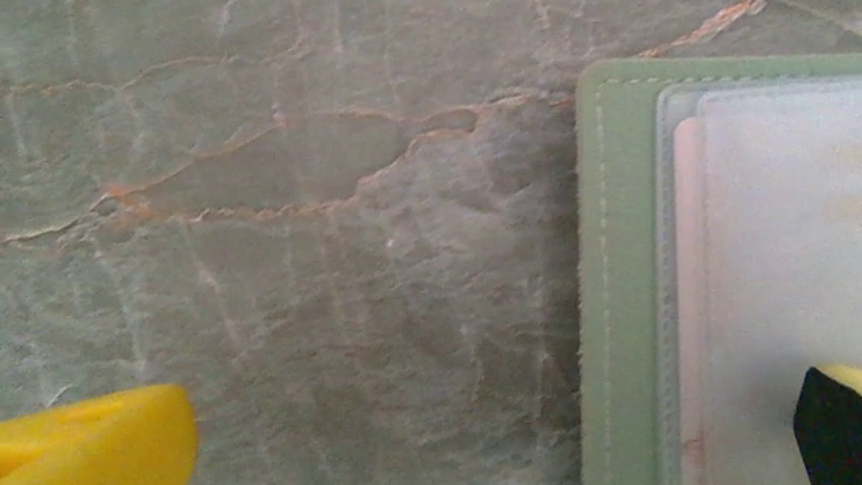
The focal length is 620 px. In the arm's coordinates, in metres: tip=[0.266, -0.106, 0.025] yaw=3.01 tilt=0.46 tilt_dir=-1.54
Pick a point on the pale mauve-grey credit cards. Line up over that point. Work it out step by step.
Pale mauve-grey credit cards: pixel (837, 249)
Going straight down, the gripper lands at: (501, 366)
Offset right in the image ≈ 0.053 m
Offset up in the image ≈ 0.022 m
Image right, in the arm's axes = (cos(yaw), sin(yaw)) = (cos(3.01), sin(3.01)) = (-0.991, 0.131)
Image up, in the arm's axes = (-sin(yaw), cos(yaw)) = (-0.131, -0.991)
Move = offset right × image right + offset up × image up = 0.053 × (-0.991, 0.131) + 0.022 × (-0.131, -0.991) = (-0.055, -0.015) m
Goal = tip + move = (0.266, -0.106) + (-0.055, -0.015) = (0.211, -0.121) m
Length of the move = √((-0.055)² + (-0.015)²) = 0.057 m
Lined up before moving (within 0.02 m)? 0.057 ≥ 0.02, so no
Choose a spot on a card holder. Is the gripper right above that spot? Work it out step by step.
Card holder: pixel (618, 312)
Going straight down, the gripper lands at: (501, 366)
Offset right in the image ≈ 0.021 m
Offset up in the image ≈ 0.010 m
Image right, in the arm's axes = (cos(yaw), sin(yaw)) = (cos(3.01), sin(3.01)) = (-0.991, 0.131)
Image up, in the arm's axes = (-sin(yaw), cos(yaw)) = (-0.131, -0.991)
Move = offset right × image right + offset up × image up = 0.021 × (-0.991, 0.131) + 0.010 × (-0.131, -0.991) = (-0.022, -0.007) m
Goal = tip + move = (0.266, -0.106) + (-0.022, -0.007) = (0.244, -0.113) m
Length of the move = √((-0.022)² + (-0.007)²) = 0.023 m
Lined up (within 0.02 m)? 0.023 ≥ 0.02, so no
